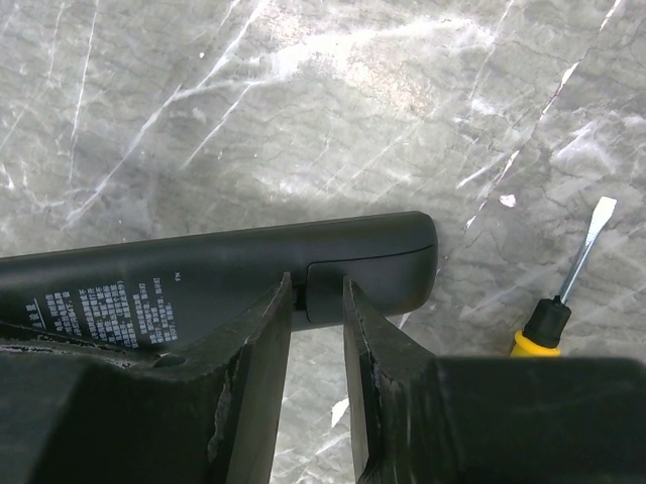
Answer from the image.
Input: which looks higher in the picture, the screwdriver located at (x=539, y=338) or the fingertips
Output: The fingertips.
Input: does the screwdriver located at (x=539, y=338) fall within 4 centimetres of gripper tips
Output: No.
